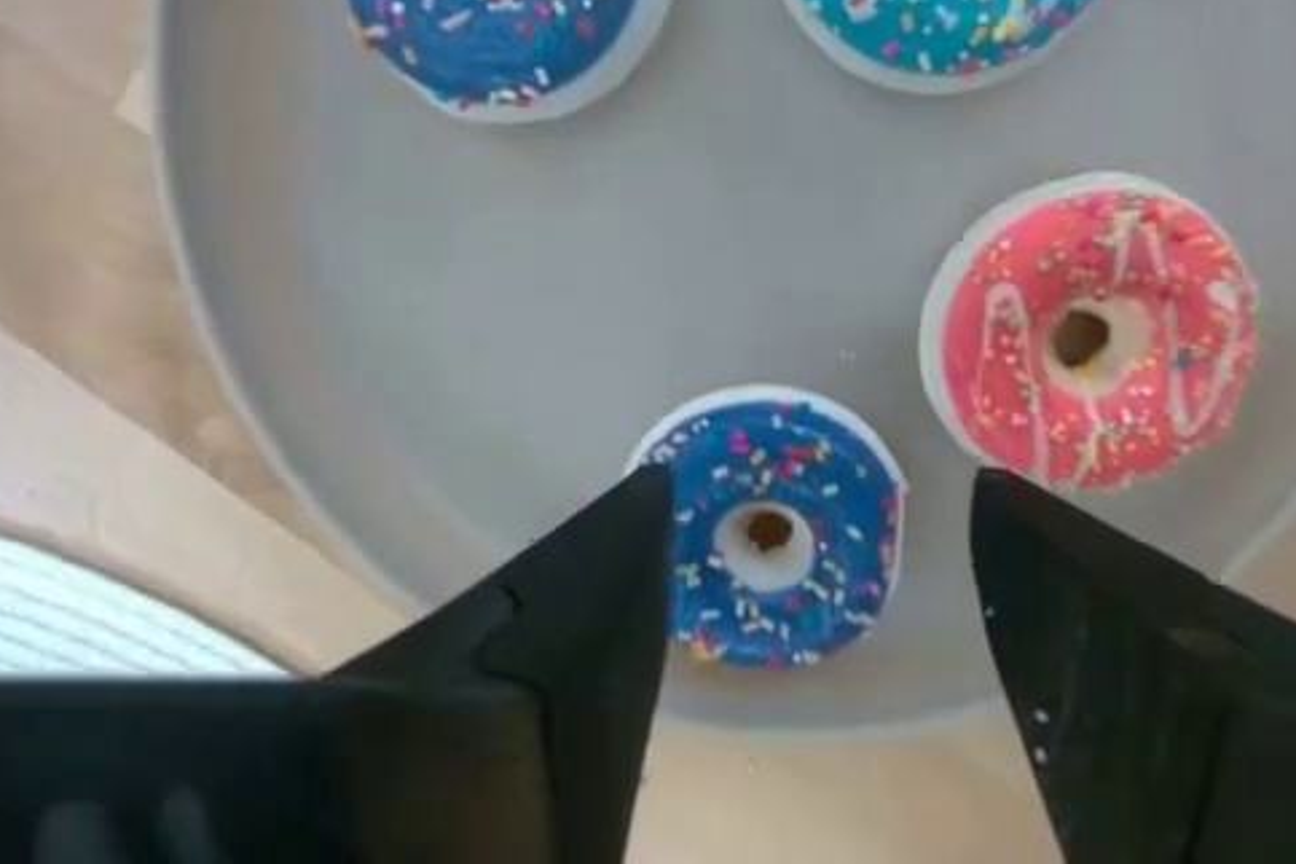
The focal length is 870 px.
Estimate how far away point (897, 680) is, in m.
0.154
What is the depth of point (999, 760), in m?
0.174
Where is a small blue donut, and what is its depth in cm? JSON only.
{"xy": [929, 14], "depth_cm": 11.7}
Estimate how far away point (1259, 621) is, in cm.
6.7
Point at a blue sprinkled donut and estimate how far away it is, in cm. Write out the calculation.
Position in the image: (787, 476)
Edge pixels: (746, 387), (815, 661)
Size in the image = √((815 - 746)² + (661 - 387)²) = 283 px
Physical size ≈ 4.8 cm
Depth = focal length · physical size / size in the image = 870 · 4.8 / 283 = 14.8 cm
